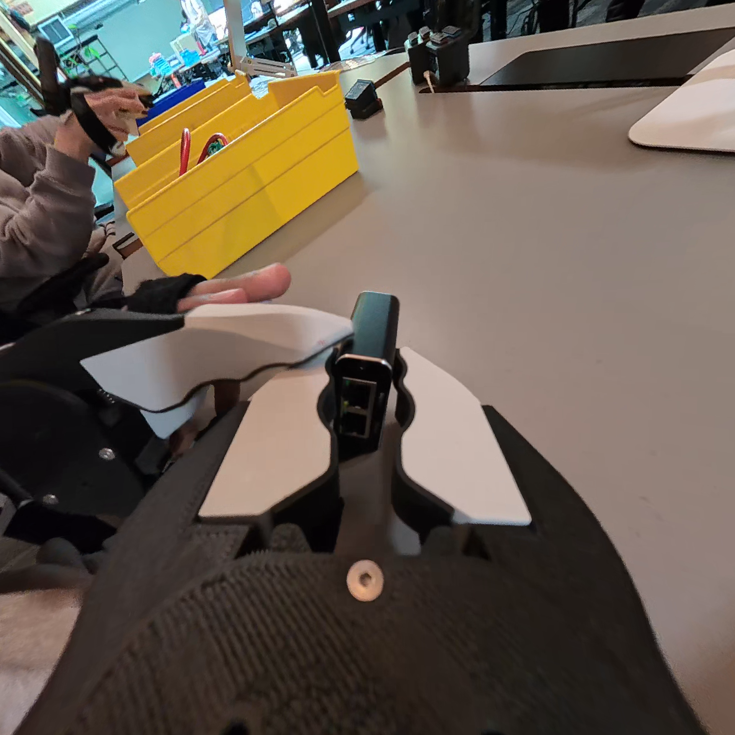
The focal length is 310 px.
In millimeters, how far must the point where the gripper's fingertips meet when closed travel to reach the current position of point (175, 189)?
310

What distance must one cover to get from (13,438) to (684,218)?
0.373 m

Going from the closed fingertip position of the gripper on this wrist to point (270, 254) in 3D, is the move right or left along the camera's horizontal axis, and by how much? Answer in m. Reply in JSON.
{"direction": "left", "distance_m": 0.118}

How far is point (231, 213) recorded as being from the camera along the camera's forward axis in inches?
14.15

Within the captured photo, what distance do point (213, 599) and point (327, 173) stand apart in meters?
0.457

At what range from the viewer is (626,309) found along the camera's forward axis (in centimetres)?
18.1

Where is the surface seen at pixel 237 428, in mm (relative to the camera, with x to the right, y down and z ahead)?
(-36, 17, 85)

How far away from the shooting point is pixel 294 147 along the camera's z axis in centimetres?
35.9

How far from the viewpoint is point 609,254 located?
20.7cm

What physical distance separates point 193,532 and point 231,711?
0.099 feet

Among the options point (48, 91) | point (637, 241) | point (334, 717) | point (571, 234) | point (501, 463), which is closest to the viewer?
point (334, 717)

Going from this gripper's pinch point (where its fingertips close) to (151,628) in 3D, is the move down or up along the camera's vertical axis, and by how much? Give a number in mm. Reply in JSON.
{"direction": "down", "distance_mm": 45}

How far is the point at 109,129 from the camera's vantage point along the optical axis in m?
0.601

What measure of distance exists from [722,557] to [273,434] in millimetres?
167

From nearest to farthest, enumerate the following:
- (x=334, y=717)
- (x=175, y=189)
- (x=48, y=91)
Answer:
(x=334, y=717) < (x=175, y=189) < (x=48, y=91)

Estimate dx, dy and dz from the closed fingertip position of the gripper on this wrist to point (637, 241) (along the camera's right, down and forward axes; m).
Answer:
(0.180, -0.077, 0.060)

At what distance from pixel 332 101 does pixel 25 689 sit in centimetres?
53.8

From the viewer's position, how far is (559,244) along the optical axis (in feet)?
0.748

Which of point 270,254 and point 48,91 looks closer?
point 270,254

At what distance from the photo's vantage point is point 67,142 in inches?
23.57

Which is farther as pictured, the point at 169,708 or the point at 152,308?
the point at 152,308

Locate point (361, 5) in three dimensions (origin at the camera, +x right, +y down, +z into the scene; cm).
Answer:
(-4.3, -246.6, 210.3)

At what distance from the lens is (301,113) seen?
1.126 feet

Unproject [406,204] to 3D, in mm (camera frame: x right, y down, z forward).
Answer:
(43, -177, 335)

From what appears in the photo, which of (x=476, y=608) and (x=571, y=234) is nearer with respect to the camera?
(x=476, y=608)

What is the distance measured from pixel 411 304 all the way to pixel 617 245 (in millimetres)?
143

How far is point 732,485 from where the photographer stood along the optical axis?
124mm
